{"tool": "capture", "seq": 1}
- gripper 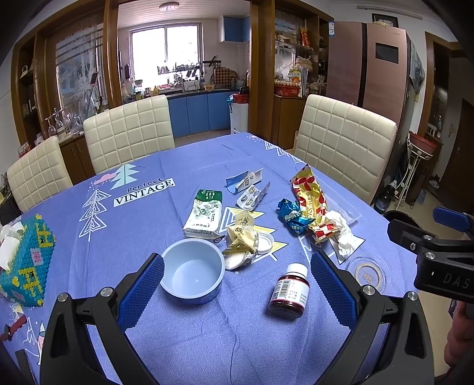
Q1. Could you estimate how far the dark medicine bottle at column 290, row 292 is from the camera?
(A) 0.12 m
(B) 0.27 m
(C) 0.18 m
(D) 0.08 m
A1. C

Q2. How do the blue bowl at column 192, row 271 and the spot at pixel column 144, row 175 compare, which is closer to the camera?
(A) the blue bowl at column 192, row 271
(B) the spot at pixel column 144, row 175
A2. A

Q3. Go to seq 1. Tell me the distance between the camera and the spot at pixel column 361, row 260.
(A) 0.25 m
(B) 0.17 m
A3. A

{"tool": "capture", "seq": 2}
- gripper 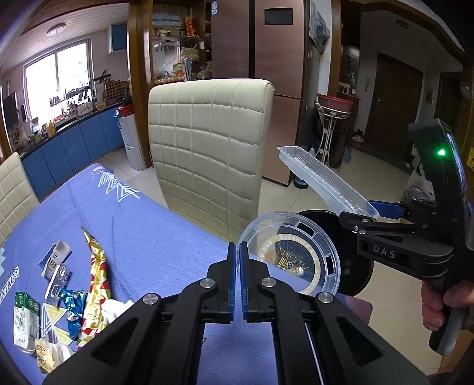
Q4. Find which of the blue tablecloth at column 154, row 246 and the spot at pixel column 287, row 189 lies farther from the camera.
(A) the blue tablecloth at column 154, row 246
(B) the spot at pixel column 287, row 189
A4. B

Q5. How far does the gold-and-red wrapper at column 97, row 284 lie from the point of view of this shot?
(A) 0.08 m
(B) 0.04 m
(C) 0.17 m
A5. C

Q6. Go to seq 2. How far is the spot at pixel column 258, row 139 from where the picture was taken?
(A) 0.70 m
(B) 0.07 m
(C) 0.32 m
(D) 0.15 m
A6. C

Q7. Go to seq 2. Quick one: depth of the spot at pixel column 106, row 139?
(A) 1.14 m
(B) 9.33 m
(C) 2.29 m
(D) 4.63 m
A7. C

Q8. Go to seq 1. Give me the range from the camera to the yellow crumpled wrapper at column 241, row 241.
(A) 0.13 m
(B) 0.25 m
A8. B

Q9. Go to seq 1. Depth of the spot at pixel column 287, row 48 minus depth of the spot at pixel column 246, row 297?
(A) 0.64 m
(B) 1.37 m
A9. B

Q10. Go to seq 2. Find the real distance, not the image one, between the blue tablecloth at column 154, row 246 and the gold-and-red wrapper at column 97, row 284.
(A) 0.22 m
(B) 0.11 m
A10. B

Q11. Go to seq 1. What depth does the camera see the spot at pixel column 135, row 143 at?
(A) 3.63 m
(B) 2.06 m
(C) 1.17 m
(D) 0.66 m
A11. D

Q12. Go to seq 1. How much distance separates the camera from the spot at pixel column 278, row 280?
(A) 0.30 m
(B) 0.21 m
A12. B

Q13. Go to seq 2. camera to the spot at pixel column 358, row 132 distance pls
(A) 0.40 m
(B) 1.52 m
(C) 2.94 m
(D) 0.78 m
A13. C

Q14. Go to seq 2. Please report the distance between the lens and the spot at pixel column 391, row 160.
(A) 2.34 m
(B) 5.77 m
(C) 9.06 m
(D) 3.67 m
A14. A

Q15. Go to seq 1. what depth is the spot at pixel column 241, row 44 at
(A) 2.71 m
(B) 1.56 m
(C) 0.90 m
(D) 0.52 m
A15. A

